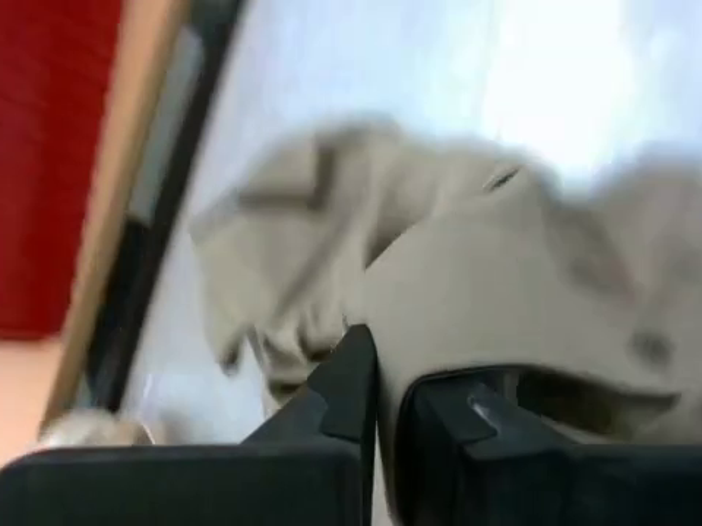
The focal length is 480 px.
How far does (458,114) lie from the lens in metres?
0.355

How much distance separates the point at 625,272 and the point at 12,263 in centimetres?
47.9

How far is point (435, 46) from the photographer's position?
0.380 meters

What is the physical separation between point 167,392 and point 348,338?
375 mm

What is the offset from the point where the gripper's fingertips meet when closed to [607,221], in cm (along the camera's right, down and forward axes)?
(13.6, -4.3, 15.6)

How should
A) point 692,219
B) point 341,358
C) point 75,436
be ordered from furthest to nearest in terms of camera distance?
point 75,436
point 692,219
point 341,358

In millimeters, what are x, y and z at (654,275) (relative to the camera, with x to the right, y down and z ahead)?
(153, 6, 243)

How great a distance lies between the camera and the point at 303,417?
0.065m

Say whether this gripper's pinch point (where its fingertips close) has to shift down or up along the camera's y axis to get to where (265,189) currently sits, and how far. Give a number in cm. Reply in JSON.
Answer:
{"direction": "up", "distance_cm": 7.0}

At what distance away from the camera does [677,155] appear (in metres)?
0.277

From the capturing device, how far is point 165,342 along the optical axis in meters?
0.434

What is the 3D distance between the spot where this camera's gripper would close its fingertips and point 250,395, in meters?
0.296

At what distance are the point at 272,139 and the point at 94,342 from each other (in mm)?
274

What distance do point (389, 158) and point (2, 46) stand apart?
1.149ft

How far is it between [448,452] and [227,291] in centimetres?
25.0

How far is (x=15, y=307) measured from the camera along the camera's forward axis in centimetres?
42.4

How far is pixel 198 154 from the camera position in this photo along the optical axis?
47.7 cm

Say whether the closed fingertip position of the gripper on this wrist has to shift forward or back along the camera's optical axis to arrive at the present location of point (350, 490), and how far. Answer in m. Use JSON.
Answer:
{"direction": "back", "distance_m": 0.071}

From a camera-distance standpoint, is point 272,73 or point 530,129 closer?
point 530,129

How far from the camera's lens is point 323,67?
429 mm

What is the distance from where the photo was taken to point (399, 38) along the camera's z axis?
0.398 m

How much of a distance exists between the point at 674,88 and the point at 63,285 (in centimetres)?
52.7

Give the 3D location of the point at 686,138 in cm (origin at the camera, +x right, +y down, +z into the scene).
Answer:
(19.4, -7.2, 27.8)

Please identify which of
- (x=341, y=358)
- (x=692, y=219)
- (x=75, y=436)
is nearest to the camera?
(x=341, y=358)

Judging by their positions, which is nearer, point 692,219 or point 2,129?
point 692,219

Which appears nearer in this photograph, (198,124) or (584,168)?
(584,168)

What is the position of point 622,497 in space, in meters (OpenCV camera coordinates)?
(0.021, 0.018, 0.036)
